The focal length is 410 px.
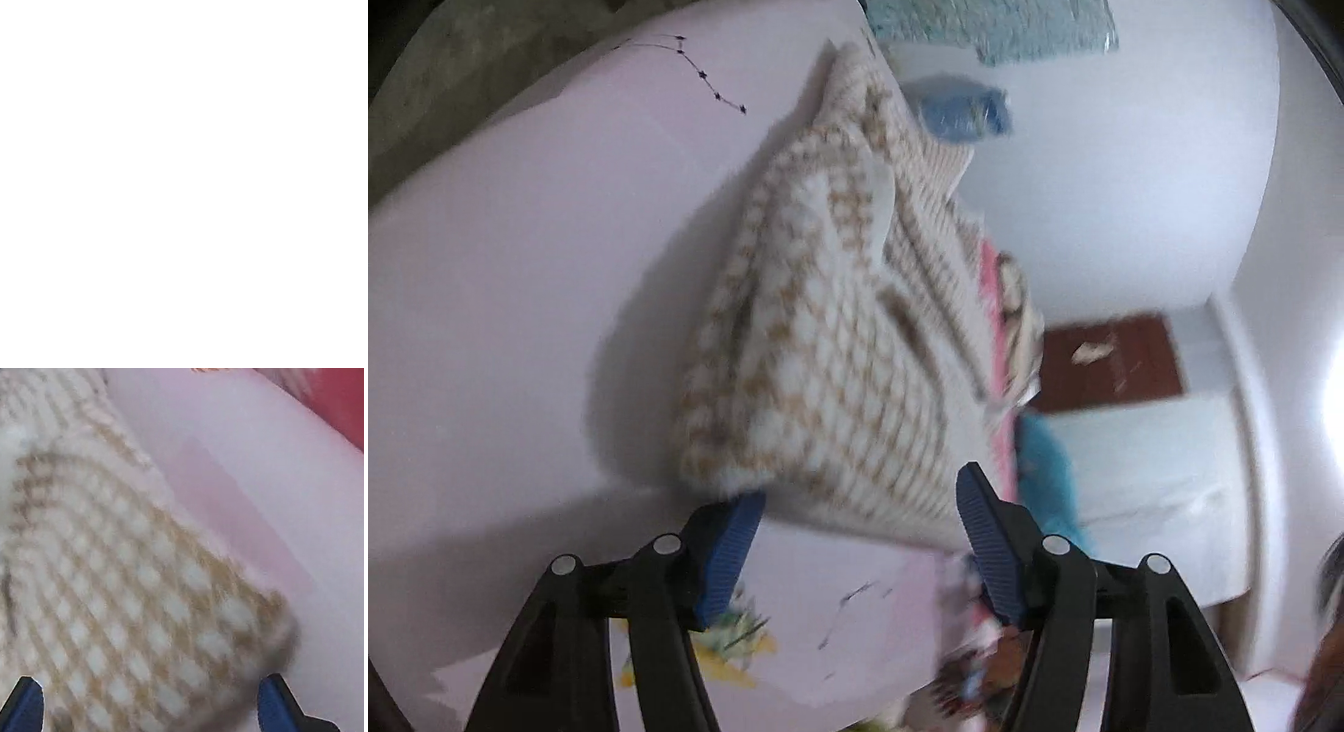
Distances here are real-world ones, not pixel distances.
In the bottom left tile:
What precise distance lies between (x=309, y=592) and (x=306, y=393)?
0.326ft

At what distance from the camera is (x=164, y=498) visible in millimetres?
160

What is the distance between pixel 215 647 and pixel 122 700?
0.122ft

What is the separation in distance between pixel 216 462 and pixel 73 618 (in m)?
0.087

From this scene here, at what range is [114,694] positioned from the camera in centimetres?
13.1

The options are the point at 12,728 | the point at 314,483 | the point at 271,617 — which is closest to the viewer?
the point at 12,728

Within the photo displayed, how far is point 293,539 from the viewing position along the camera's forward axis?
14.1 centimetres

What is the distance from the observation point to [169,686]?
0.122 m

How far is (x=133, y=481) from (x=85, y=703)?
3.63 inches

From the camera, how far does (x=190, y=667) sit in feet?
0.395

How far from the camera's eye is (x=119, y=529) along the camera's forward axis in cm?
16.2

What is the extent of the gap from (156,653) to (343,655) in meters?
0.059

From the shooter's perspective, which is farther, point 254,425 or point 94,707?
point 254,425

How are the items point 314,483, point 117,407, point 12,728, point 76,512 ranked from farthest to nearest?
point 117,407
point 76,512
point 314,483
point 12,728

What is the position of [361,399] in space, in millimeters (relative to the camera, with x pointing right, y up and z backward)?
(72, 61, -148)

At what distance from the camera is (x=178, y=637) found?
125mm

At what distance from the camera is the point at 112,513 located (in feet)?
0.555

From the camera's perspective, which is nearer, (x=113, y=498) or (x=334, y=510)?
(x=334, y=510)

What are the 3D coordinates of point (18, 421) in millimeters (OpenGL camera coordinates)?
(-119, 98, -279)

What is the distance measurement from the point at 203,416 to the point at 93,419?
2.77 inches

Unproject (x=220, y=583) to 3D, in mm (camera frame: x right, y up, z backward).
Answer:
(11, -10, -123)

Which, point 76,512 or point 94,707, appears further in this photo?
point 76,512

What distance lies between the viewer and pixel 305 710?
0.379ft
